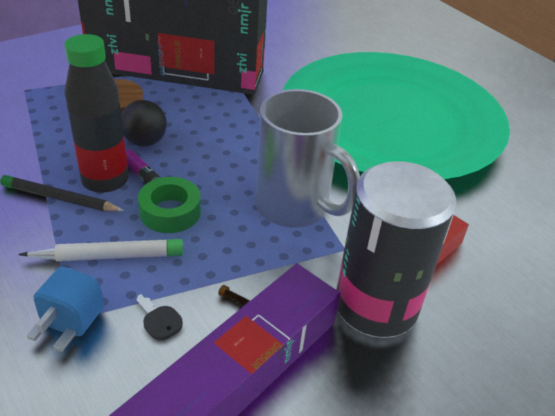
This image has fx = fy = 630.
The bolt near (232, 295) nearer to the lens than pixel (60, 174)?
=> Yes
Of pixel (460, 150) and the pencil near (57, 193), which has the smaller depth?
=> The pencil near (57, 193)
Which of the battery near (140, 168) and pixel (369, 245) is at the front, depth-wise?
=> Pixel (369, 245)
